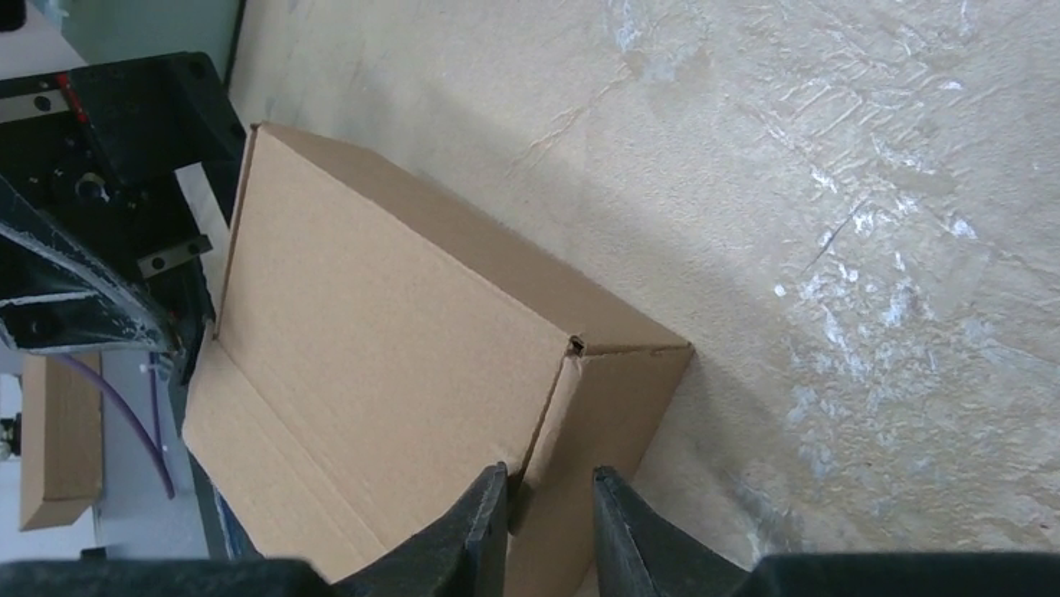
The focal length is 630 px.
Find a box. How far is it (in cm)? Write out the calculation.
Position in the image: (59, 416)
Endpoints: (22, 443), (101, 443)
Span in the image = 101 − 22 = 79 px
Real span ≈ 10.1 cm
Depth = focal length × real span / span in the image = 630 × 10.1 / 79 = 80.5 cm
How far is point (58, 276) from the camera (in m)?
0.245
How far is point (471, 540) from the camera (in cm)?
9.5
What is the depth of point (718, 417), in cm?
16.7
